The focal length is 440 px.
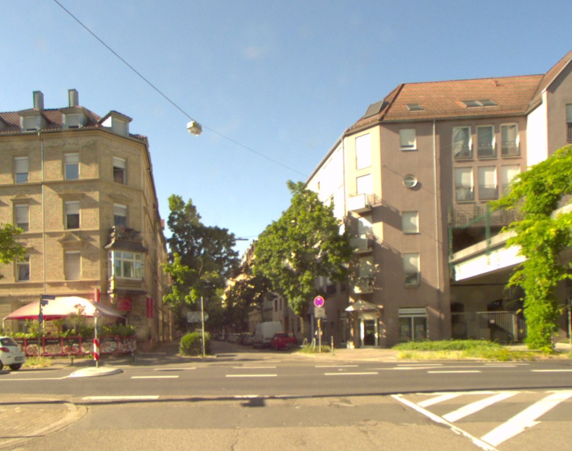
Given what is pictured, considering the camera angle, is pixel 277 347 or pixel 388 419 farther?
pixel 277 347

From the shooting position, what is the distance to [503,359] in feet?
62.3

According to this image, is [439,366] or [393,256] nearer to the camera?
[439,366]

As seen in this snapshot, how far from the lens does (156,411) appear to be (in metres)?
7.69

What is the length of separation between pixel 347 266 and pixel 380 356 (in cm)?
1098

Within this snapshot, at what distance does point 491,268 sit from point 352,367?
46.4 ft

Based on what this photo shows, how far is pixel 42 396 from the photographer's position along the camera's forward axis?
9.39 metres

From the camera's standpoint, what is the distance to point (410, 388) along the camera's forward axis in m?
10.5

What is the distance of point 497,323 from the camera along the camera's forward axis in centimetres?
3430

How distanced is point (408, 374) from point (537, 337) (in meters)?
9.82

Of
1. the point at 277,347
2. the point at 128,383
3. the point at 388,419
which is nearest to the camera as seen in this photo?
the point at 388,419

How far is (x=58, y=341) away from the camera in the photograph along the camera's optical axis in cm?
2283

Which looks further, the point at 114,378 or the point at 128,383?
the point at 114,378

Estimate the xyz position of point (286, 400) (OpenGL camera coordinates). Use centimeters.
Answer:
(2, -369, -892)

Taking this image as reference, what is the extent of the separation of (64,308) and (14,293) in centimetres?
734

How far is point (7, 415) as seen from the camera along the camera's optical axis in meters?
7.07

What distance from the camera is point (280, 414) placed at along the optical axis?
755cm

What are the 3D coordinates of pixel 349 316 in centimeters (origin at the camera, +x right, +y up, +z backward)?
(443, -655, -3175)

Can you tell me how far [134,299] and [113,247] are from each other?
4135 millimetres

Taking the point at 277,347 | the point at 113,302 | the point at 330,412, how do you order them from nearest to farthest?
1. the point at 330,412
2. the point at 113,302
3. the point at 277,347

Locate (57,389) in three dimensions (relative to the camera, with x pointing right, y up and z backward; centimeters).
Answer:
(-607, -424, -1041)

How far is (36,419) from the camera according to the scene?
6.96 meters

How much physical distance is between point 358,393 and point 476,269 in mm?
21075
